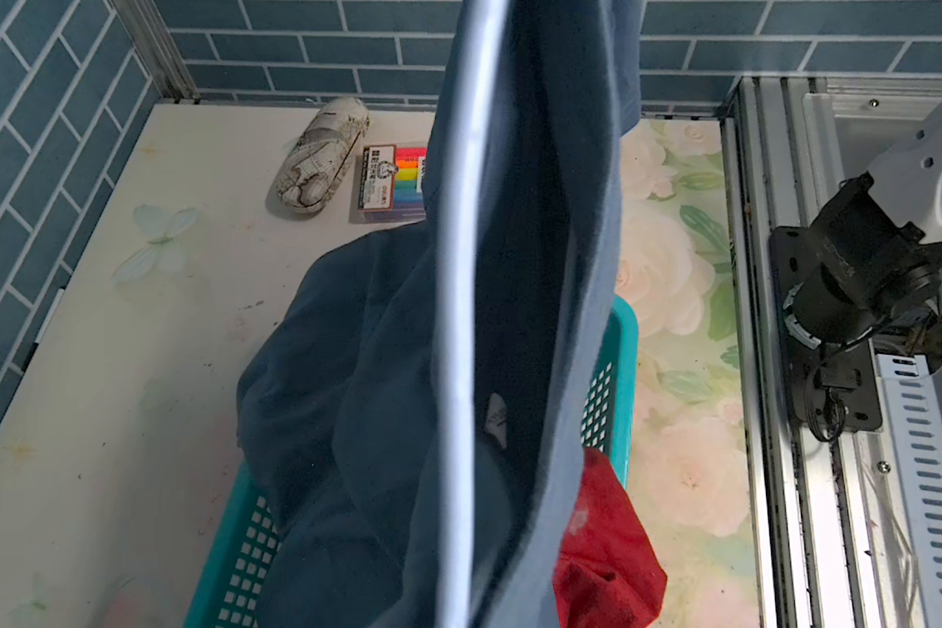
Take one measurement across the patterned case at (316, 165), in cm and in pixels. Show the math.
Actual size ≈ 14.9 cm
Endpoints: (289, 207), (359, 100)
Apparent size = √((359 - 289)² + (207 - 100)²) = 128 px
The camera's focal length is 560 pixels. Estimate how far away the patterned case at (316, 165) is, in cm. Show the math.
Distance = focal length · actual size / apparent size = 560 · 14.9 / 128 = 65.2 cm
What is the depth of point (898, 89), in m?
0.63
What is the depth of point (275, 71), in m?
0.72
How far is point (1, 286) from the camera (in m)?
0.55
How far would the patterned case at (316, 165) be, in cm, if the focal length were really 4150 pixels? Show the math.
Distance = focal length · actual size / apparent size = 4150 · 14.9 / 128 = 483.1 cm
